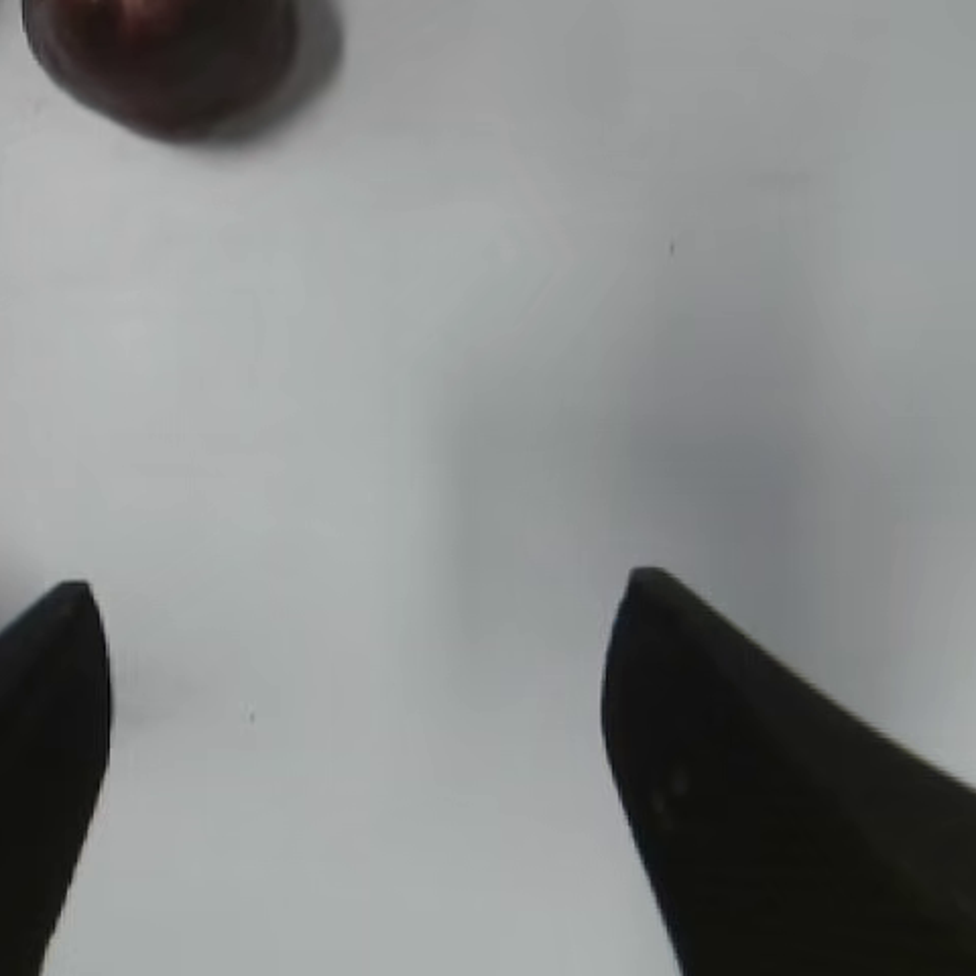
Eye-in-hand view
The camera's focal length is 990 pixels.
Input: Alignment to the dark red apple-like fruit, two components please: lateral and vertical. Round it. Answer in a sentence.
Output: The gripper is lined up with the dark red apple-like fruit once it moves 0.04m left and 0.06m up.
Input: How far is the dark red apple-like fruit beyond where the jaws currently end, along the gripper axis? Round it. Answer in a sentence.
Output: The forward offset of the dark red apple-like fruit from the gripper's fingertips along the tool axis is 0.16m.
